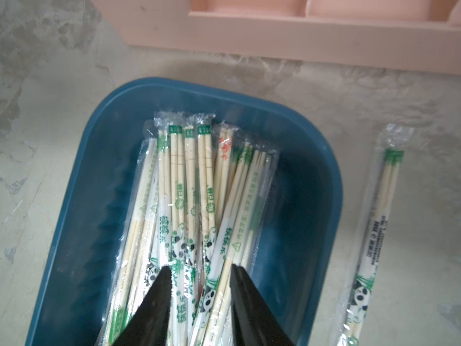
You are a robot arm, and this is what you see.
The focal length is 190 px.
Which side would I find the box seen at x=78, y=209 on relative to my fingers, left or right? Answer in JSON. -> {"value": "left"}
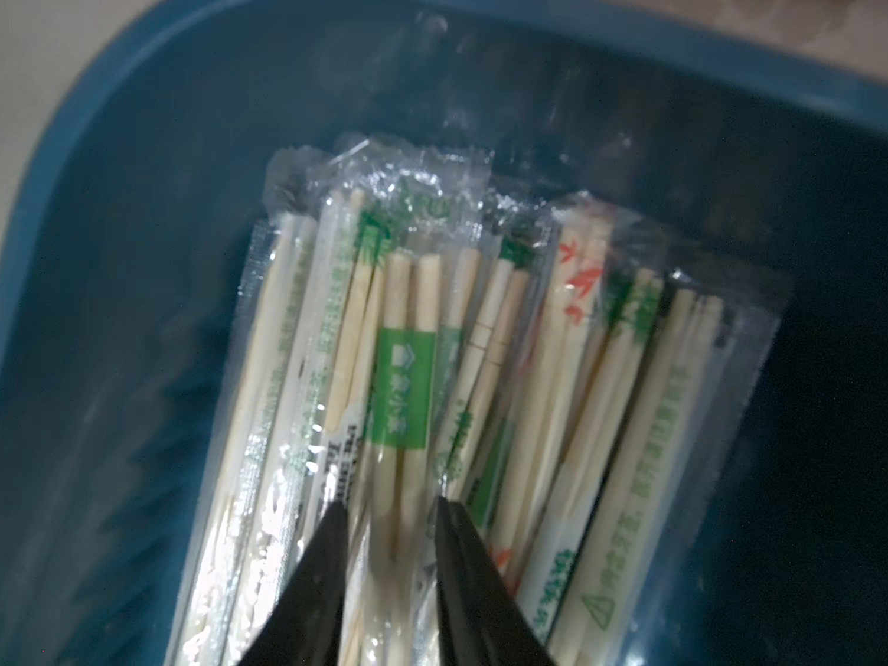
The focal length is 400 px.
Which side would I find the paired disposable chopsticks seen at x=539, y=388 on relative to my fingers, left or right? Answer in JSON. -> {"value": "right"}
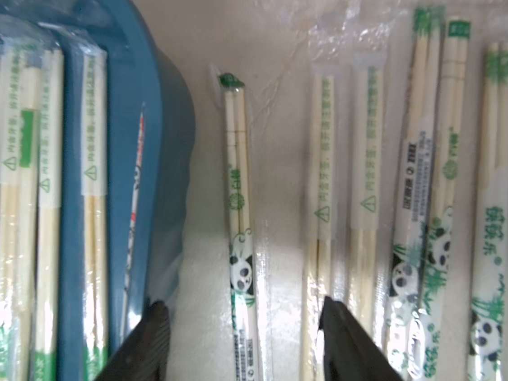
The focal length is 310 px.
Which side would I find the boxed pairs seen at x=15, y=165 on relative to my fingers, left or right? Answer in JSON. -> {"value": "left"}
